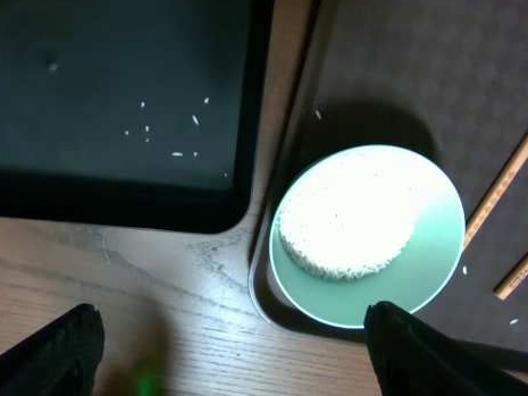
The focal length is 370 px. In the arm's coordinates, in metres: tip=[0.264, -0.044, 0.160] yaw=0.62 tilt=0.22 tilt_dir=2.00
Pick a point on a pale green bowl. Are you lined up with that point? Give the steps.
Pale green bowl: at (408, 283)
Going straight down, the gripper lands at: (220, 183)
Gap right in the picture ≈ 0.131 m
Gap up in the picture ≈ -0.066 m
Picture right, in the arm's axes = (cos(yaw), sin(yaw)) = (cos(0.62), sin(0.62)) = (0.814, 0.581)
Picture up, in the arm's axes = (-sin(yaw), cos(yaw)) = (-0.581, 0.814)
Move = gap right * picture right + gap up * picture up = 0.131 * (0.814, 0.581) + (-0.066) * (-0.581, 0.814) = (0.145, 0.022) m
Goal = tip + move = (0.264, -0.044) + (0.145, 0.022) = (0.409, -0.022) m
Distance to move = sqrt(0.145^2 + 0.022^2) = 0.147 m
Lined up (within 0.02 m)? 0.147 >= 0.02, so no
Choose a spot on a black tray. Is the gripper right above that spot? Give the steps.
Black tray: at (15, 73)
Going straight down, the gripper lands at: (220, 183)
Gap right in the picture ≈ -0.131 m
Gap up in the picture ≈ 0.071 m
Picture right, in the arm's axes = (cos(yaw), sin(yaw)) = (cos(0.62), sin(0.62)) = (0.814, 0.581)
Picture up, in the arm's axes = (-sin(yaw), cos(yaw)) = (-0.581, 0.814)
Move = gap right * picture right + gap up * picture up = -0.131 * (0.814, 0.581) + 0.071 * (-0.581, 0.814) = (-0.148, -0.018) m
Goal = tip + move = (0.264, -0.044) + (-0.148, -0.018) = (0.116, -0.062) m
Distance to move = sqrt((-0.148)^2 + (-0.018)^2) = 0.149 m
Lined up (within 0.02 m)? 0.149 >= 0.02, so no
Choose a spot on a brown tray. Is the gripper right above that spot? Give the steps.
Brown tray: at (436, 65)
Going straight down, the gripper lands at: (220, 183)
Gap right in the picture ≈ 0.140 m
Gap up in the picture ≈ 0.081 m
Picture right, in the arm's axes = (cos(yaw), sin(yaw)) = (cos(0.62), sin(0.62)) = (0.814, 0.581)
Picture up, in the arm's axes = (-sin(yaw), cos(yaw)) = (-0.581, 0.814)
Move = gap right * picture right + gap up * picture up = 0.140 * (0.814, 0.581) + 0.081 * (-0.581, 0.814) = (0.067, 0.147) m
Goal = tip + move = (0.264, -0.044) + (0.067, 0.147) = (0.331, 0.103) m
Distance to move = sqrt(0.067^2 + 0.147^2) = 0.162 m
Lined up (within 0.02 m)? 0.162 >= 0.02, so no
